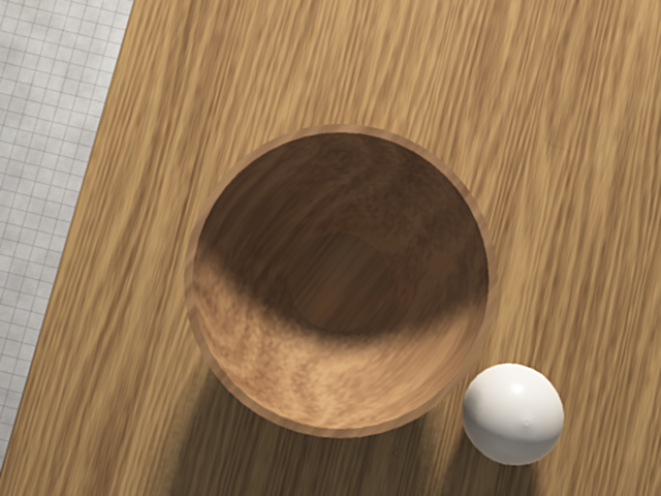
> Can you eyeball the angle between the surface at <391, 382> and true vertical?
36 deg
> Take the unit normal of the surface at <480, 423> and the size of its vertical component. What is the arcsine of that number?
37 deg
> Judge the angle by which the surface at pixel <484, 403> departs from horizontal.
50 deg
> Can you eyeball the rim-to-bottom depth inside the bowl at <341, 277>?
44 mm
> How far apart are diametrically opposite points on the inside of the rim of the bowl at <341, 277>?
110 mm
